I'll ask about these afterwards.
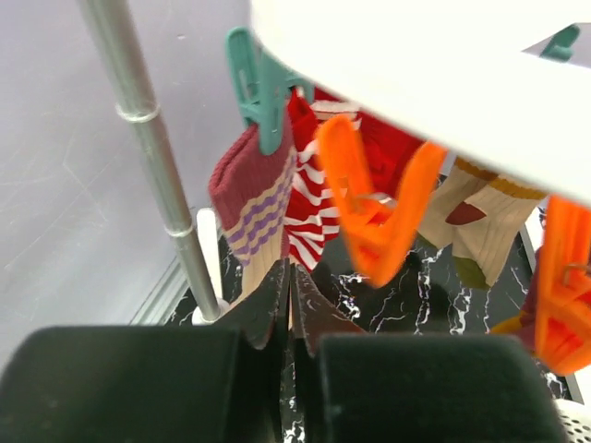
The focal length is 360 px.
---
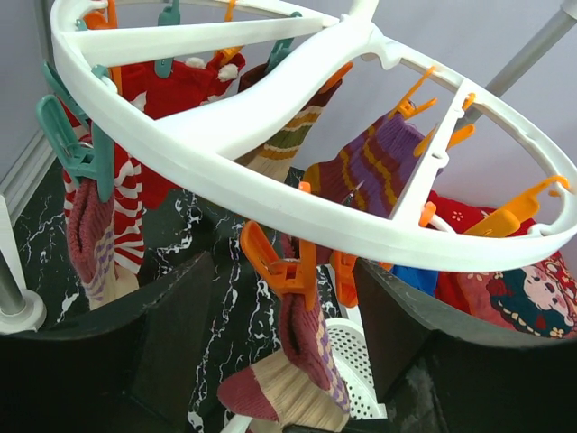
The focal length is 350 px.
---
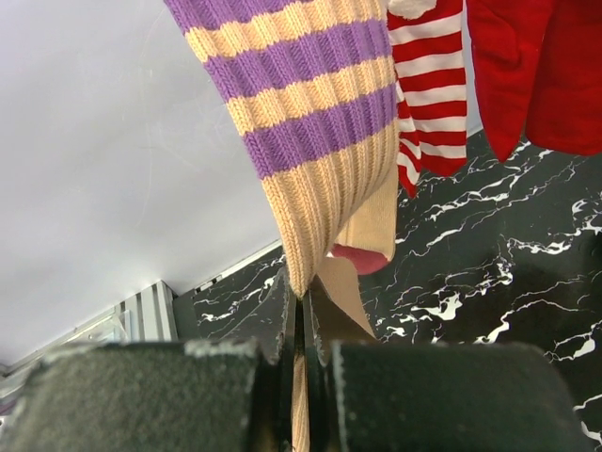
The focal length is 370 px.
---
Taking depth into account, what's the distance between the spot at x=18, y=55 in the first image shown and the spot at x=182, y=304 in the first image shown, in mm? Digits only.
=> 361
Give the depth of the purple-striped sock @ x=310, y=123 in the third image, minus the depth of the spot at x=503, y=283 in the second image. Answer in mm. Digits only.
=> -593
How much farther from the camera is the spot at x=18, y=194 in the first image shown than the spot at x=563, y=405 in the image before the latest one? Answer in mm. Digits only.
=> 256
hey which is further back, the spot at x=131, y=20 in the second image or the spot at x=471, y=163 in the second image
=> spot at x=471, y=163 in the second image
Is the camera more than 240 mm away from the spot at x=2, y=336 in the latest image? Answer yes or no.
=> yes
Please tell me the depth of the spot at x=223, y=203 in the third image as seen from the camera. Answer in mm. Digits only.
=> 580
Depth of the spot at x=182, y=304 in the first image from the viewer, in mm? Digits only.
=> 528
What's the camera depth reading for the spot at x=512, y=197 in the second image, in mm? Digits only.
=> 854
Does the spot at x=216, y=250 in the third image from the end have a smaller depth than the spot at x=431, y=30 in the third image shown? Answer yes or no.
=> no
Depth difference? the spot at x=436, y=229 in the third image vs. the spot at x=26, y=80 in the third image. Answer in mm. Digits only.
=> 102
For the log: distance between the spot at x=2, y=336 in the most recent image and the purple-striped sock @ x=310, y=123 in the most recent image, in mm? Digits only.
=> 701
